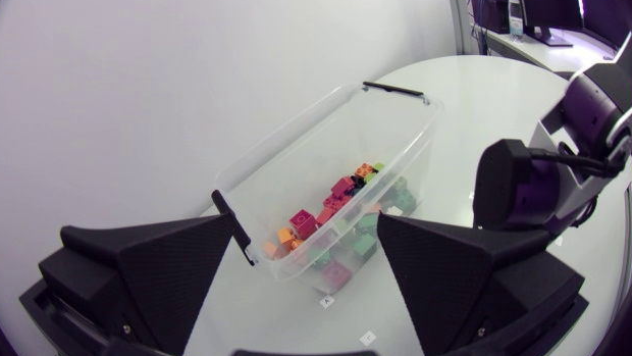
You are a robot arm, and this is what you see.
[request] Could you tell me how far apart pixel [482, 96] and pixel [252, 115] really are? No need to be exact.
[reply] Just about 25 in.
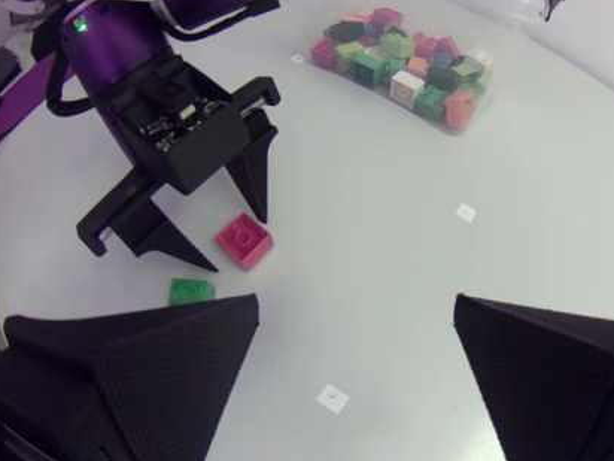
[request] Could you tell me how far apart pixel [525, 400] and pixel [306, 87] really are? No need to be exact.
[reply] Just about 15 in.
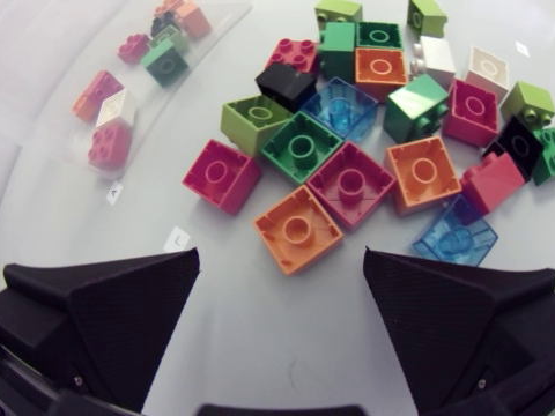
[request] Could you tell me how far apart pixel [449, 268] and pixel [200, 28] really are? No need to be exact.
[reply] Just about 9 in.
